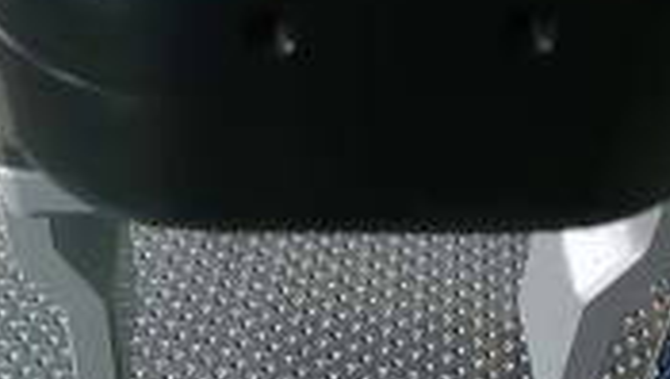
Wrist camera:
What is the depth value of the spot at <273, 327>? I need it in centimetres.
75.7 centimetres
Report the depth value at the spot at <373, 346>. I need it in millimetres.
749 millimetres
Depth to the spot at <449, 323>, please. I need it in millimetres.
775 millimetres
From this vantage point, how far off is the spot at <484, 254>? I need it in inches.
33.1 inches
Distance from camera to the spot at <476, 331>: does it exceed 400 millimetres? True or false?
True
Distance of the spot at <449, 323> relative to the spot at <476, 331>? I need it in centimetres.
1.8 centimetres
